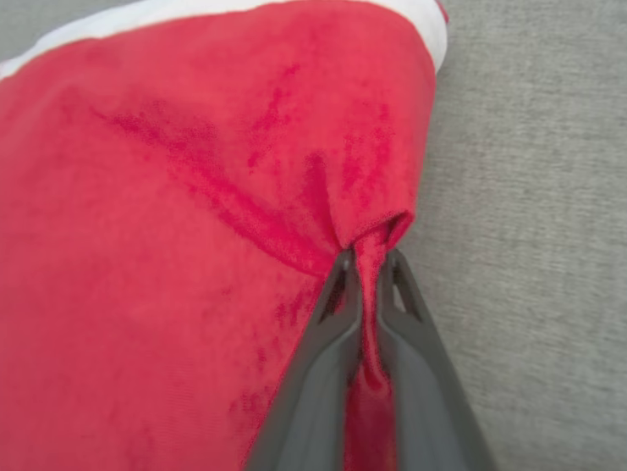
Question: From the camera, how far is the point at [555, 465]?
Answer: The point at [555, 465] is at a depth of 91 millimeters.

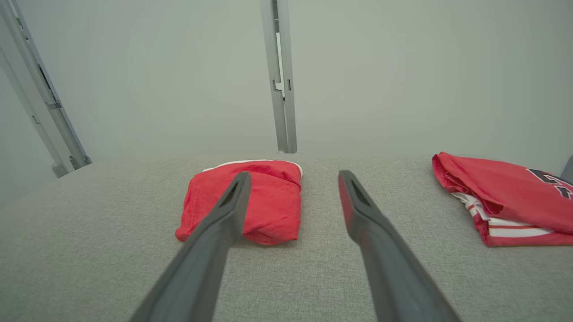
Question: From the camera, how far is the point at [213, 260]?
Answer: The point at [213, 260] is at a depth of 67 millimeters.

